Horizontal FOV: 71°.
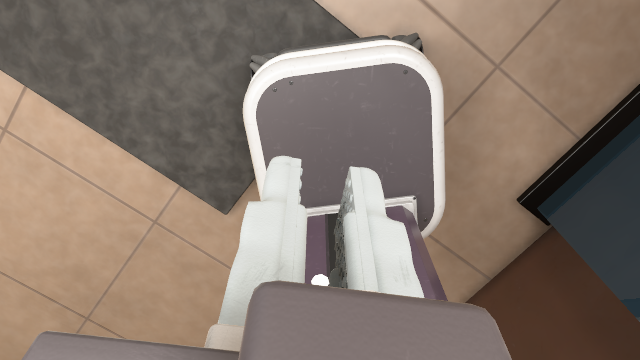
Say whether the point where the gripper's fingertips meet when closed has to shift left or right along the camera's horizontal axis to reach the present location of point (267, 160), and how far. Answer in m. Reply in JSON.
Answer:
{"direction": "left", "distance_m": 0.108}

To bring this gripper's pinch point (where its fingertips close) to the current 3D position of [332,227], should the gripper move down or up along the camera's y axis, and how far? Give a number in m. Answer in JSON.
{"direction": "down", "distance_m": 0.090}

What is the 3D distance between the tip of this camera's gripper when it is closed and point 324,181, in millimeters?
784

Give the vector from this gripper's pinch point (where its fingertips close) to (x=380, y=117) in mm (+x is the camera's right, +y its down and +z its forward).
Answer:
(120, -129, 726)

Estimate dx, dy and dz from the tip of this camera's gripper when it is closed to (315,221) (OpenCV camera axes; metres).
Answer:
(-0.009, 0.081, 0.774)

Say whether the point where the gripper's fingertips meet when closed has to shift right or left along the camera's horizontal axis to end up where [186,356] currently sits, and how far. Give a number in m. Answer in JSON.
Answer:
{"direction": "left", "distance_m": 0.020}

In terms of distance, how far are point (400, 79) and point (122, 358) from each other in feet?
2.746

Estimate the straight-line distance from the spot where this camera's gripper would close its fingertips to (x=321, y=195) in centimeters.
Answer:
79.8

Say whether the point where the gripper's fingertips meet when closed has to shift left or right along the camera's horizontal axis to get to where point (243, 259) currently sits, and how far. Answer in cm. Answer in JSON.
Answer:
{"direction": "left", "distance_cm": 1.7}

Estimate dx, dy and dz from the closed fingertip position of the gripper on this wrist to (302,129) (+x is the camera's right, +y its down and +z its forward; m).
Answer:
(-0.035, -0.106, 0.736)

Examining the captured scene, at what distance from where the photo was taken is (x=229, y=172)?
1.200 m

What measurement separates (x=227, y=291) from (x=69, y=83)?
3.973ft

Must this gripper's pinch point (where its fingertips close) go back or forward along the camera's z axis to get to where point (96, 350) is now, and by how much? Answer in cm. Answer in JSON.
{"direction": "back", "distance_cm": 9.1}

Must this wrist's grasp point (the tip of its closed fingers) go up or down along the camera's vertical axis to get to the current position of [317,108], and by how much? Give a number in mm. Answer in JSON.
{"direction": "up", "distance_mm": 146}

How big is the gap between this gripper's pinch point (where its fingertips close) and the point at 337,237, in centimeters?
1.7

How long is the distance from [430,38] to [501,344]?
3.592ft

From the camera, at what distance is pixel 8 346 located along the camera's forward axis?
1.489 meters

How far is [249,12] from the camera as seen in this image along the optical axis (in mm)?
1034

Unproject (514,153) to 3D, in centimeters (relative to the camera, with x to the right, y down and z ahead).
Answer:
(51.0, -6.9, 117.3)

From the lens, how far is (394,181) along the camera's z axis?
3.094 feet
